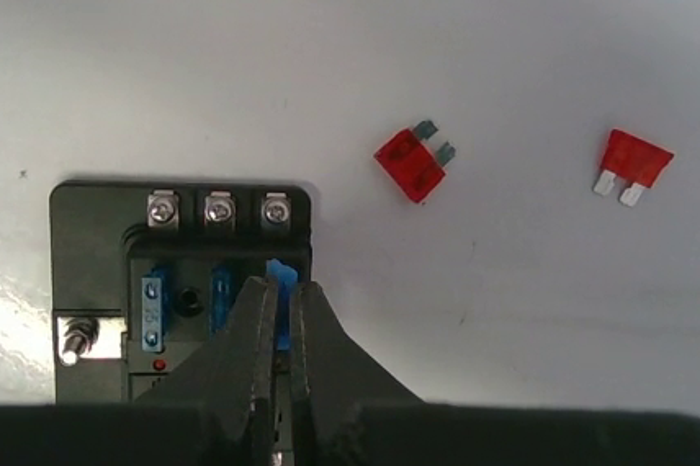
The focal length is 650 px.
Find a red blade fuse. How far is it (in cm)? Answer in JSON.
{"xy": [635, 159], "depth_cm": 18.7}
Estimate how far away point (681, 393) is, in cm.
20.7
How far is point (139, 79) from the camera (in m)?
0.171
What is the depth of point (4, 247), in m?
0.176
